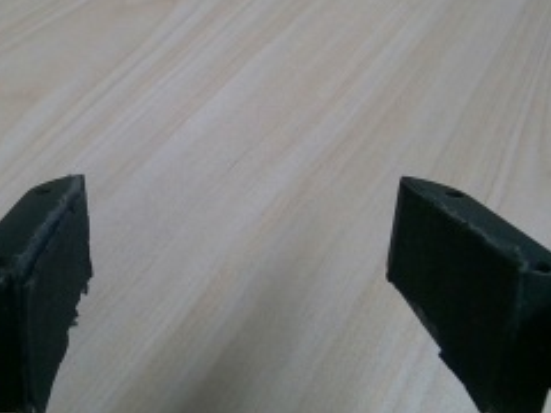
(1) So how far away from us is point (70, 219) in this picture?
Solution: about 8cm
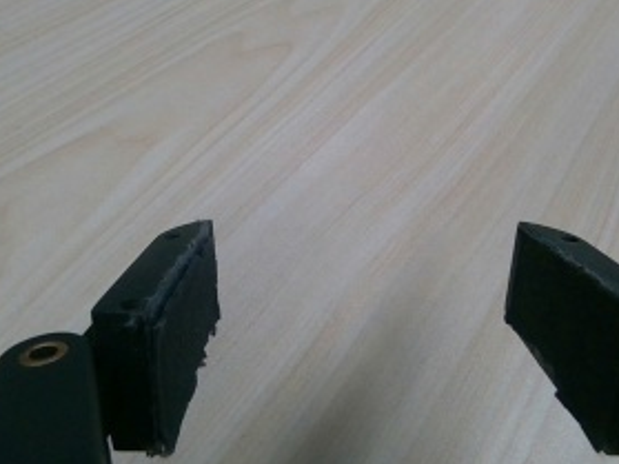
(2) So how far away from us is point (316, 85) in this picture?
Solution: about 21cm
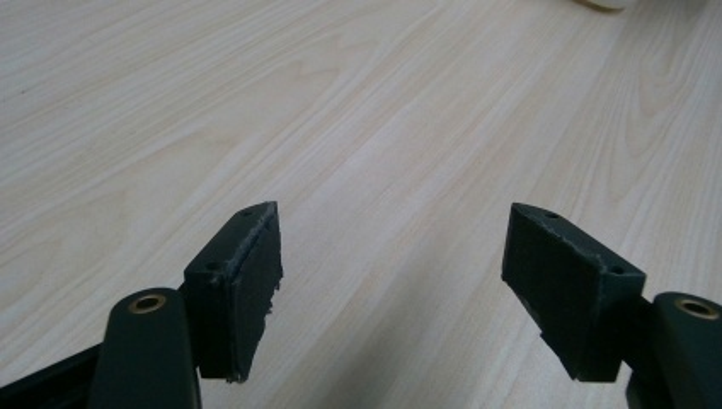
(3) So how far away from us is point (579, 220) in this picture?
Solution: about 18cm
